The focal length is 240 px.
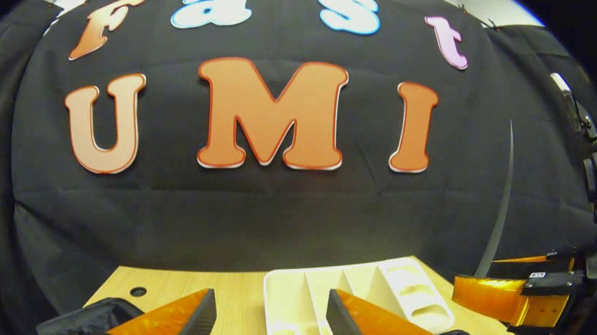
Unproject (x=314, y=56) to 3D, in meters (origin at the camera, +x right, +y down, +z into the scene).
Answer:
(0.051, -0.329, 0.546)

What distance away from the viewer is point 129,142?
514 mm

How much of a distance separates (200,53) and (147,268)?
2.553 feet

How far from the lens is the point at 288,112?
1.841 feet

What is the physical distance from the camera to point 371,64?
1.870ft

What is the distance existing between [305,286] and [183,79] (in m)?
0.61

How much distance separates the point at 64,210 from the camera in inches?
19.53

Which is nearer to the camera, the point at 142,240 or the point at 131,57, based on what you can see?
the point at 131,57

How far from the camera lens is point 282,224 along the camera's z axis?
648 millimetres

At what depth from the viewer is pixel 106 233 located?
1.808ft

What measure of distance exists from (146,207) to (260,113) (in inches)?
17.14

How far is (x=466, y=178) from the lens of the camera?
716mm

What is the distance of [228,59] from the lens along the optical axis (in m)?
0.51

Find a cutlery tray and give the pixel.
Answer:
[305, 314]

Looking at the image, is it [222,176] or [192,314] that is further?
[222,176]

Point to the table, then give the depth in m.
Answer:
(240, 298), 0.528 m

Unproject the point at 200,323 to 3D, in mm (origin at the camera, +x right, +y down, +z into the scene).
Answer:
(-50, 93, 90)

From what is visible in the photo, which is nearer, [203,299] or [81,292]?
[203,299]

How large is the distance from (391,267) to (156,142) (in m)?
0.66
